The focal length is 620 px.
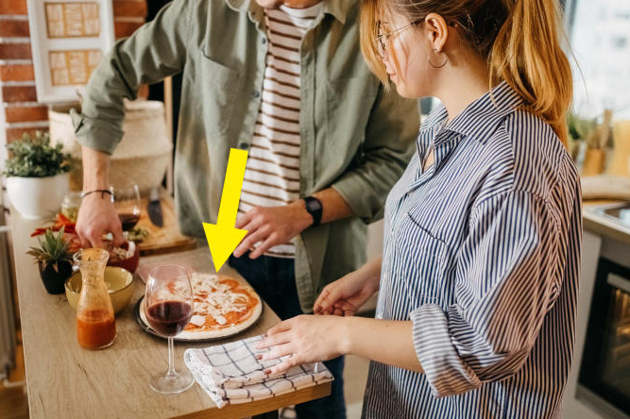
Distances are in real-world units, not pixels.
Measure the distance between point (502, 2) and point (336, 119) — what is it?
2.03 ft

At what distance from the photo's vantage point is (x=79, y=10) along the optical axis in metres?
2.17

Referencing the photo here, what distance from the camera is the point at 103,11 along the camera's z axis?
2195 millimetres

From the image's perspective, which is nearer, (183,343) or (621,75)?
(183,343)

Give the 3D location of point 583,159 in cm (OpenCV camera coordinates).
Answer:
(109, -21, 255)

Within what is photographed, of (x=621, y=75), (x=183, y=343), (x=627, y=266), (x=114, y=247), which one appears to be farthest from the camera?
(x=621, y=75)

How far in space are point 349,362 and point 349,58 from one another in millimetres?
1635

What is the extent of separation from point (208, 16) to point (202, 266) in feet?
2.04

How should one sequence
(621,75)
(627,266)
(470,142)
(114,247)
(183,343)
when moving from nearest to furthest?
(470,142), (183,343), (114,247), (627,266), (621,75)

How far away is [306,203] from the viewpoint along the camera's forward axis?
4.82 feet

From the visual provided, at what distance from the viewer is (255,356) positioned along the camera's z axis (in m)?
1.11

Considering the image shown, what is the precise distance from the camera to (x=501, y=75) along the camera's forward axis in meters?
0.95

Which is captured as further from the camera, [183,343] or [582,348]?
[582,348]

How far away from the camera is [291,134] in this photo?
5.00 ft

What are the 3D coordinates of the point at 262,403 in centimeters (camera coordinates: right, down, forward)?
(-9, 32, 104)

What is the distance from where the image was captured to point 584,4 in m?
2.71

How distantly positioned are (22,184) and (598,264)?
1.82 m

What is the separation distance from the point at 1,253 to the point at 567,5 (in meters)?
2.50

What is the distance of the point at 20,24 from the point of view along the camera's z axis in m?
2.12

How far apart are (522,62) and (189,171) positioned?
95cm

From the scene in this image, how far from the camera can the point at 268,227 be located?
1387 mm

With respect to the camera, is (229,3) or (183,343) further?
(229,3)

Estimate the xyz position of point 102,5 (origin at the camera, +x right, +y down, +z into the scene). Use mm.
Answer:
(-773, -743, 2190)
